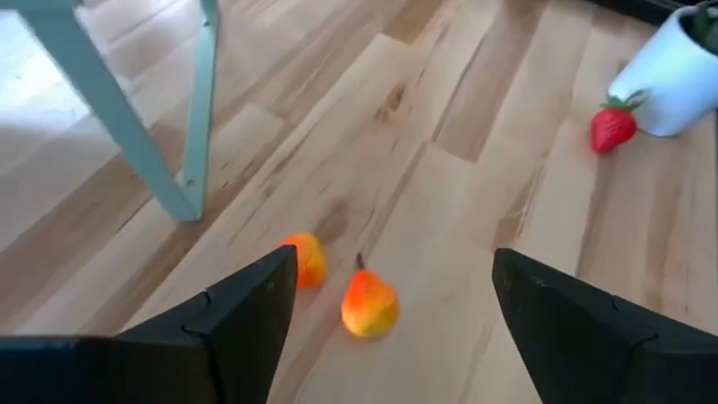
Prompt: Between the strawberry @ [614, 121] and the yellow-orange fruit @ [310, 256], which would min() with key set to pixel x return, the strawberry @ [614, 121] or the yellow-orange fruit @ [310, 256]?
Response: the yellow-orange fruit

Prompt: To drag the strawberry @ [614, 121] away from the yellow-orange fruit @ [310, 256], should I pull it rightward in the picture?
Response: yes

